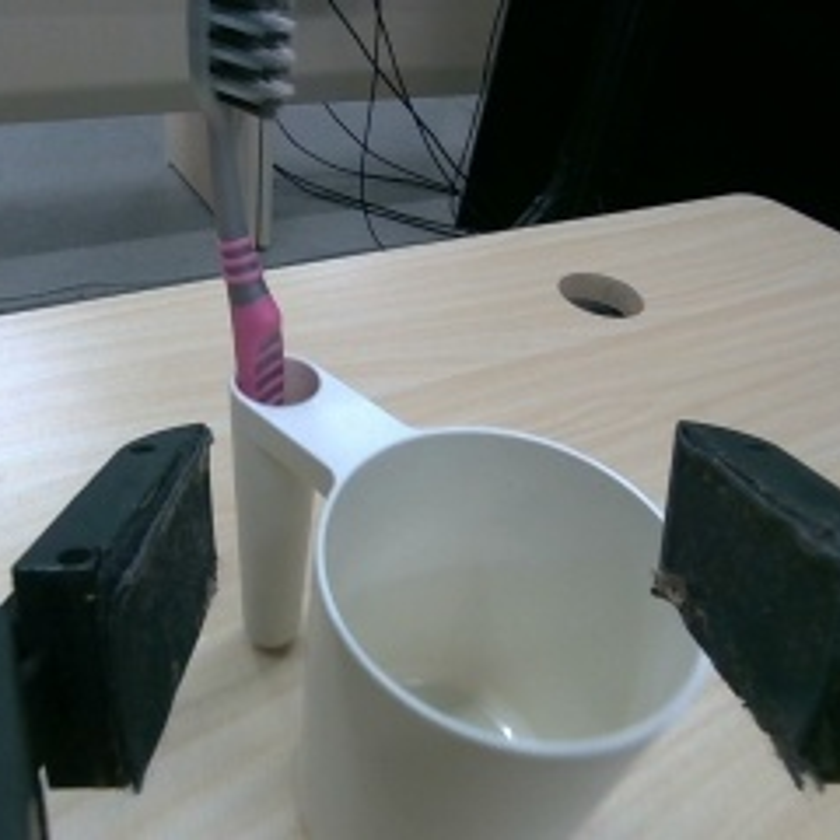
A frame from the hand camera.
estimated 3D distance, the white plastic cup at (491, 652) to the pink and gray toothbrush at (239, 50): 15.8 centimetres.
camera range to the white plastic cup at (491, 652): 20.6 centimetres.
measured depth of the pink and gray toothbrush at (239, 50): 13.2 centimetres.
